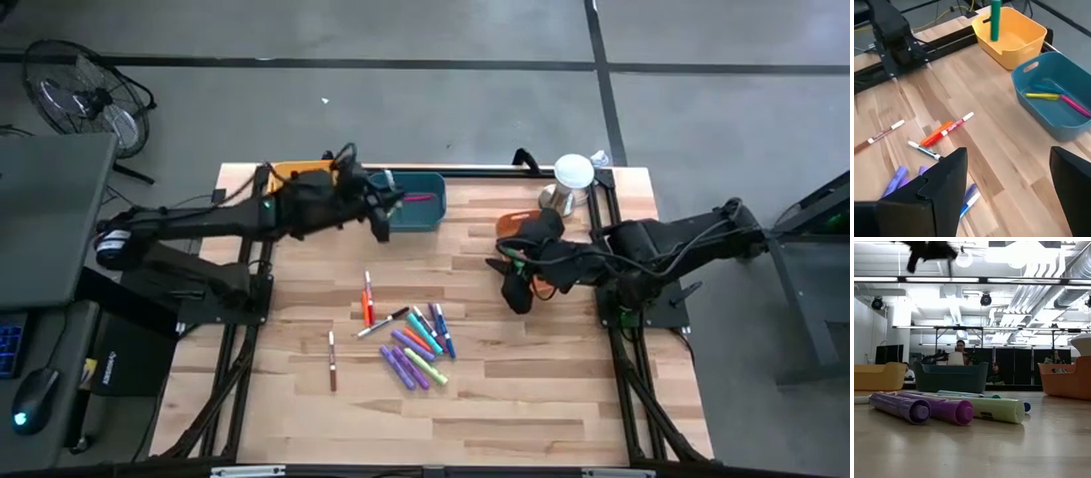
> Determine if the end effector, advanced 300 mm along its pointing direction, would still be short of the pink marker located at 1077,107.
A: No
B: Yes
B
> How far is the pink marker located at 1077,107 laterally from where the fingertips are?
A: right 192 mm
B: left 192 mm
A
